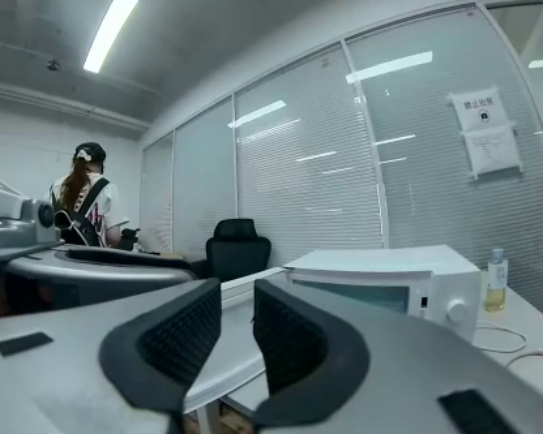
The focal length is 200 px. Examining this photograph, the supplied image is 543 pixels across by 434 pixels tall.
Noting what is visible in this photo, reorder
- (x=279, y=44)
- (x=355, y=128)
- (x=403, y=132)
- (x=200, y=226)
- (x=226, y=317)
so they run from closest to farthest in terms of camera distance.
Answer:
1. (x=226, y=317)
2. (x=403, y=132)
3. (x=355, y=128)
4. (x=279, y=44)
5. (x=200, y=226)

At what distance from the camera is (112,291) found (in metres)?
0.08

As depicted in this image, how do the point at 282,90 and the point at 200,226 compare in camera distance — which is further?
the point at 200,226

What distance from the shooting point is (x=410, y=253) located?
0.52 meters

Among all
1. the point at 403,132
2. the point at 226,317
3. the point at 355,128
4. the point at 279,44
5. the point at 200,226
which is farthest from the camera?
the point at 200,226

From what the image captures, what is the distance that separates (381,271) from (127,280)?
44.9 centimetres

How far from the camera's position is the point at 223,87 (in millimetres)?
1683

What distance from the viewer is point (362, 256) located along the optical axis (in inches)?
22.87

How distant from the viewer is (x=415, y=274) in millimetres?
365

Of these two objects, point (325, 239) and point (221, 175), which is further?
point (221, 175)

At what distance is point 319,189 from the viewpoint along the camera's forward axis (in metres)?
1.26

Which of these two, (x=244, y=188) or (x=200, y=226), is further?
(x=200, y=226)

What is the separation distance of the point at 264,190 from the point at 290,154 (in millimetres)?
338

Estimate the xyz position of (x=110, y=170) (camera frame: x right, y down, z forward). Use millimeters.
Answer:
(-2503, -657, 2395)

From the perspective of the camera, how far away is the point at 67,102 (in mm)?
1471

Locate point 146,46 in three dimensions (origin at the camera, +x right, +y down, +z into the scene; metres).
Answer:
(-1.574, -2.184, 1.632)

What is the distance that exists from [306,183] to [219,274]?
0.92 m

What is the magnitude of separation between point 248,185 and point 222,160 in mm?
402

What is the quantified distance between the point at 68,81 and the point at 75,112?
571mm

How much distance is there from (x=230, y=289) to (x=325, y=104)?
129.8cm

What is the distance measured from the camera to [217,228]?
58.44 inches

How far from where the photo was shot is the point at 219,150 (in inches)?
68.17

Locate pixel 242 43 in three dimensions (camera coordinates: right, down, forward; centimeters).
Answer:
(-25.2, -177.9, 153.8)
